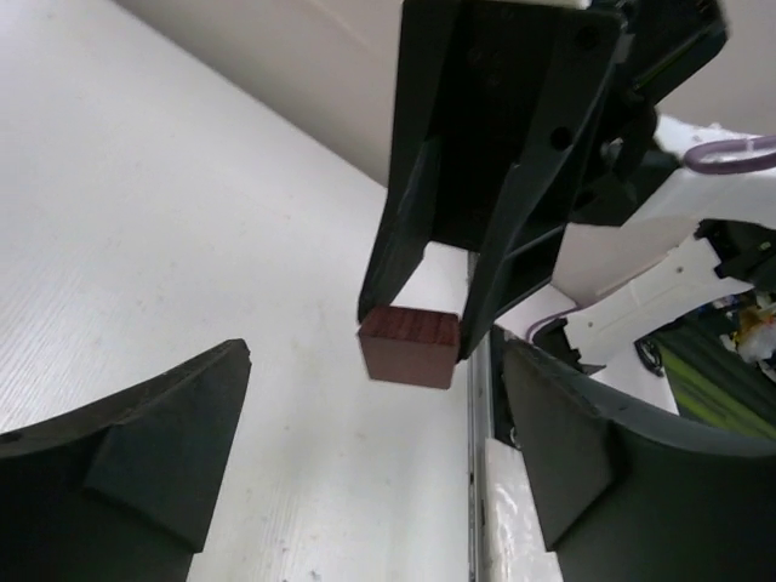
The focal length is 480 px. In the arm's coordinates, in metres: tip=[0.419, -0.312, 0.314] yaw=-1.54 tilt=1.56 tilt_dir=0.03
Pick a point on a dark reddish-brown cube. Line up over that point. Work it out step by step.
Dark reddish-brown cube: at (410, 346)
Going straight down, the gripper lands at: (372, 349)
Gap right in the picture ~ 0.004 m
Gap up in the picture ~ -0.006 m
Picture right, in the arm's axes = (cos(yaw), sin(yaw)) = (cos(-1.54), sin(-1.54)) = (0.031, -1.000)
Picture up, in the arm's axes = (-sin(yaw), cos(yaw)) = (1.000, 0.031)
Move = gap right * picture right + gap up * picture up = 0.004 * (0.031, -1.000) + (-0.006) * (1.000, 0.031) = (-0.006, -0.004) m
New position = tip + move = (0.419, -0.312) + (-0.006, -0.004) = (0.413, -0.316) m
Length of the move = sqrt((-0.006)**2 + (-0.004)**2) = 0.007 m
Lined up before moving (within 0.02 m)? 0.007 < 0.02, so yes
